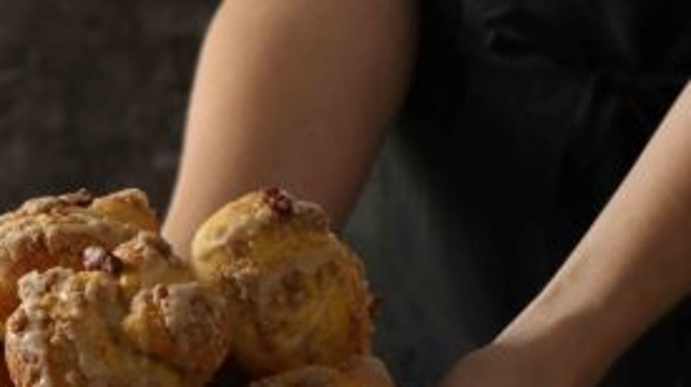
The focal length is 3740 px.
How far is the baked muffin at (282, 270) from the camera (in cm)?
132.1
